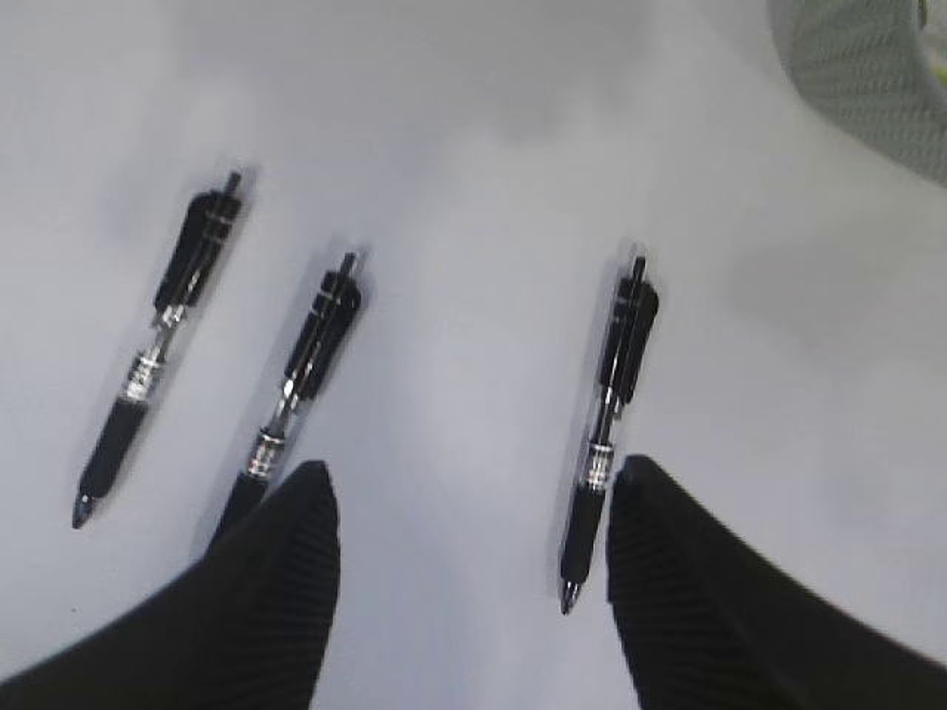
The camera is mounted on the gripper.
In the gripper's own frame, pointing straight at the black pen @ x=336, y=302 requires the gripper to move down.
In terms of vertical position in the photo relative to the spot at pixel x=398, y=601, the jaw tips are further up.
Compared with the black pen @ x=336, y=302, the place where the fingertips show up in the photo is lower.
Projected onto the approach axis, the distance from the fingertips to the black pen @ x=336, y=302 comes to 14.4 centimetres.
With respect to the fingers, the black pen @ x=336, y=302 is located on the left.
